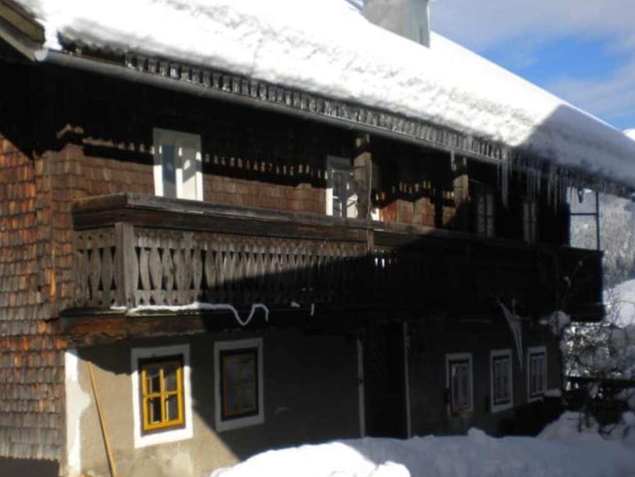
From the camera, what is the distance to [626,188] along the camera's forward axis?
2265 cm

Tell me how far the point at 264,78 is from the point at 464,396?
32.4ft

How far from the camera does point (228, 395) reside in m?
13.8

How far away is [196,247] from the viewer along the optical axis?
11.7m

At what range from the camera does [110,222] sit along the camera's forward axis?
11011mm

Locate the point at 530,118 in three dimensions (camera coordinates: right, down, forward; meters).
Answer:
(3.91, -2.20, 18.94)

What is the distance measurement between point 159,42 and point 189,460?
520 centimetres

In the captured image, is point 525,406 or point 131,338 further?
point 525,406

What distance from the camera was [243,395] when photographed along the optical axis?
14.1 meters

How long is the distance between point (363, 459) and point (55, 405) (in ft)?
11.8

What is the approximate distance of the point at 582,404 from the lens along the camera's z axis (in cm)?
1940

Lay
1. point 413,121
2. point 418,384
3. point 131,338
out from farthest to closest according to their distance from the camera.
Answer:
point 418,384 > point 413,121 > point 131,338

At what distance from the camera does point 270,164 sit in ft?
49.8

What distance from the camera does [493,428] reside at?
2115cm

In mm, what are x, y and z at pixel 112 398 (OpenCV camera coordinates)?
(-2383, 1858, 11905)

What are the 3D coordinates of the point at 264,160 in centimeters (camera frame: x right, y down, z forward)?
(-78, -114, 1502)

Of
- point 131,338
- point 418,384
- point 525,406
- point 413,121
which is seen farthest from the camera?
point 525,406

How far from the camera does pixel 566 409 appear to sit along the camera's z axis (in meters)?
20.1

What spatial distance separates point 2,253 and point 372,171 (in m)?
7.64

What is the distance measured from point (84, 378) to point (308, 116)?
4.54 metres

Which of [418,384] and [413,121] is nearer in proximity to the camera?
[413,121]

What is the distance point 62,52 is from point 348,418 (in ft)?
27.5
